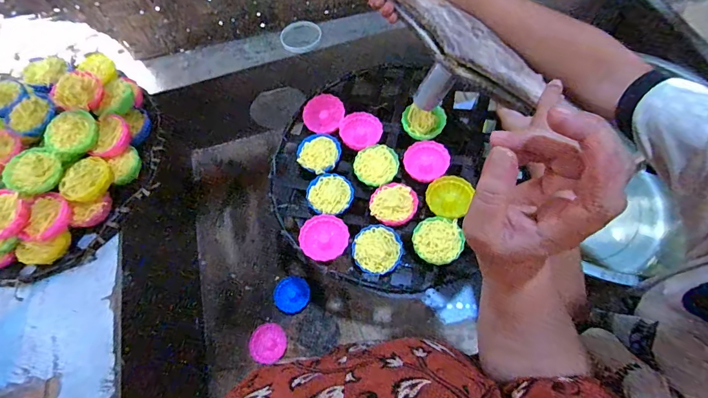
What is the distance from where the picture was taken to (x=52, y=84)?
0.52m

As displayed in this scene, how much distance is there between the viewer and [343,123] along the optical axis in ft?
1.89

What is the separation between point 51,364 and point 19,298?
4.10 inches

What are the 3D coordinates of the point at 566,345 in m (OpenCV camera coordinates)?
(0.184, 0.127, 0.333)

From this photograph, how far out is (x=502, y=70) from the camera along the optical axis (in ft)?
1.32

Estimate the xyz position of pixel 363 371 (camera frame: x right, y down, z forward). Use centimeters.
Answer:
(0.8, 15.3, 34.2)

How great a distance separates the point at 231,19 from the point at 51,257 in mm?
570

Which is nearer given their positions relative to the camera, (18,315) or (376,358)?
(376,358)

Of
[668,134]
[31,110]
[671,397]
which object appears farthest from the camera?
[31,110]

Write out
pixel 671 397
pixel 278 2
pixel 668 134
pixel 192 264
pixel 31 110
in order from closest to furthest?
pixel 671 397 < pixel 668 134 < pixel 31 110 < pixel 192 264 < pixel 278 2

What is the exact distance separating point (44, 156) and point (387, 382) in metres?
0.48

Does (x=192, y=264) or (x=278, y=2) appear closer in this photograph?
(x=192, y=264)

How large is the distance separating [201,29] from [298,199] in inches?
20.32

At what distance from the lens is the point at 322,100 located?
58.1 cm

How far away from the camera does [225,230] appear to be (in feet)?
2.51

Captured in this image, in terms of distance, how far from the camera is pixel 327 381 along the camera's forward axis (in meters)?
0.34

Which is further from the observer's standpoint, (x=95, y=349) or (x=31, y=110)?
(x=31, y=110)

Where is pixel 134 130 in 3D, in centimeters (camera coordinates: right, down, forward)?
(-31.1, -9.6, 54.5)

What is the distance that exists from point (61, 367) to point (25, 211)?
18.7 centimetres

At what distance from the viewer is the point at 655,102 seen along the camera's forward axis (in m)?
0.36

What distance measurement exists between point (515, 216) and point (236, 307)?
1.942ft

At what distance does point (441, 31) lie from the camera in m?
0.41

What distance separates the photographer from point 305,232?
495 millimetres
